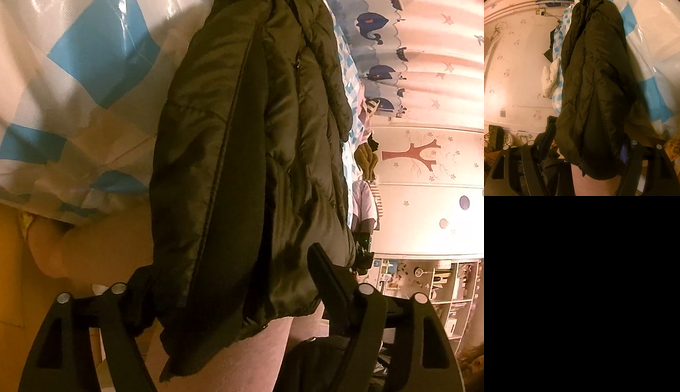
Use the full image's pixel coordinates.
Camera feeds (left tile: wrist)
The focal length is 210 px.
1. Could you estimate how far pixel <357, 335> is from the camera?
5 cm
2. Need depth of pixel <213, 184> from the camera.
9 cm
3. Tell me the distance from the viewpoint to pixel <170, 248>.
8 cm
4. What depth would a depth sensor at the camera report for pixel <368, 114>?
141 cm
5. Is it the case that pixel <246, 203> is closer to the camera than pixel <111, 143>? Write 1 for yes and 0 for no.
1
